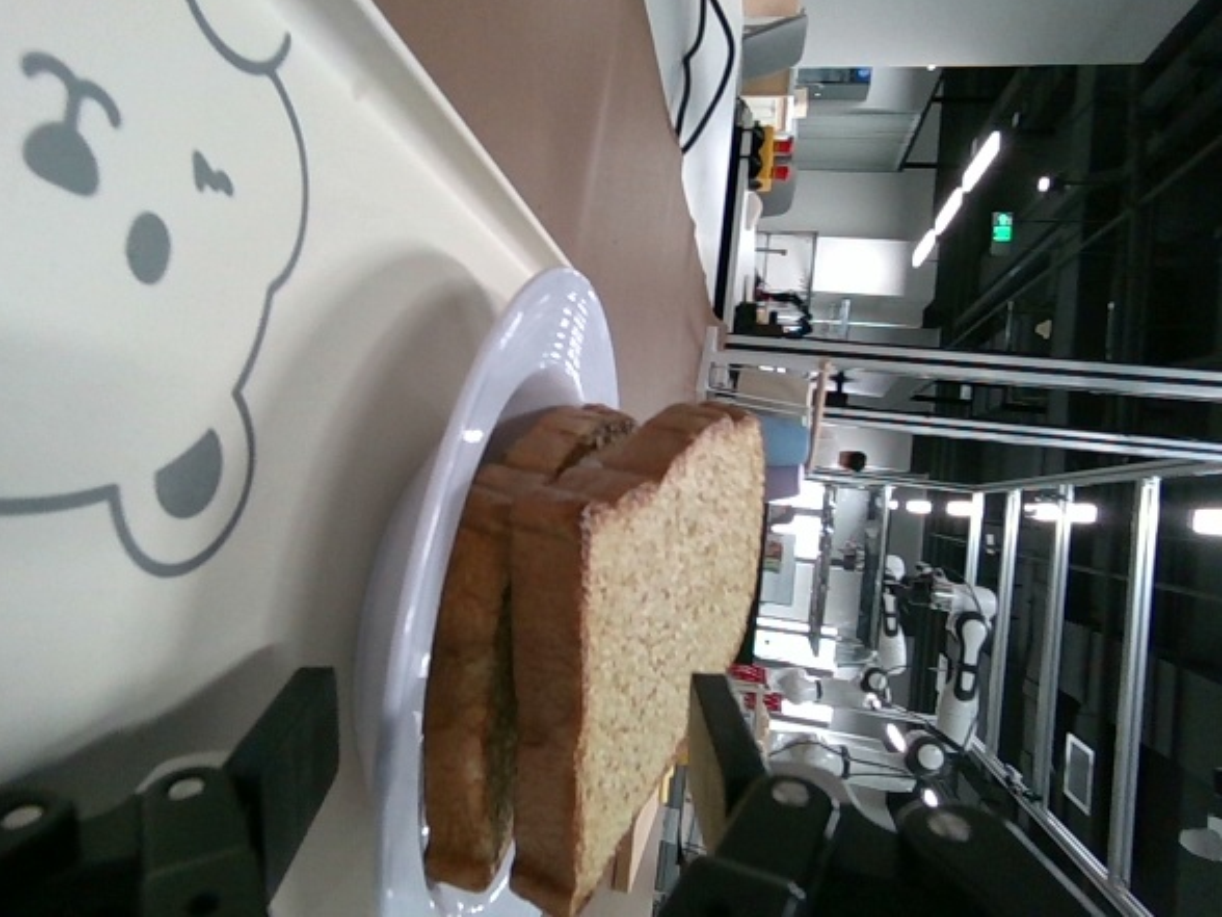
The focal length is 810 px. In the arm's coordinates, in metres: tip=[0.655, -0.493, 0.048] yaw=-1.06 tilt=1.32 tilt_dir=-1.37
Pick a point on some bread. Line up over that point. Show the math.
Bread: pixel (632, 552)
Going straight down, the gripper lands at: (421, 715)
Offset right in the image ≈ 0.050 m
Offset up in the image ≈ 0.016 m
Image right, in the arm's axes = (cos(yaw), sin(yaw)) = (cos(-1.06), sin(-1.06)) = (0.489, -0.872)
Image up, in the arm's axes = (-sin(yaw), cos(yaw)) = (0.872, 0.489)
Move = offset right · image right + offset up · image up = 0.050 · (0.489, -0.872) + 0.016 · (0.872, 0.489) = (0.038, -0.036) m
Target = tip + move = (0.655, -0.493) + (0.038, -0.036) = (0.693, -0.529) m
Length of the move = √(0.038² + (-0.036)²) = 0.052 m
Lined up to begin with (within 0.02 m)? 0.052 ≥ 0.02, so no
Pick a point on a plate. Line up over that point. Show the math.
Plate: pixel (545, 356)
Going straight down, the gripper lands at: (421, 715)
Offset right in the image ≈ 0.097 m
Offset up in the image ≈ 0.049 m
Image right, in the arm's axes = (cos(yaw), sin(yaw)) = (cos(-1.06), sin(-1.06)) = (0.489, -0.872)
Image up, in the arm's axes = (-sin(yaw), cos(yaw)) = (0.872, 0.489)
Move = offset right · image right + offset up · image up = 0.097 · (0.489, -0.872) + 0.049 · (0.872, 0.489) = (0.090, -0.061) m
Target = tip + move = (0.655, -0.493) + (0.090, -0.061) = (0.745, -0.554) m
Length of the move = √(0.090² + (-0.061)²) = 0.109 m
Lined up to begin with (within 0.02 m)? 0.109 ≥ 0.02, so no
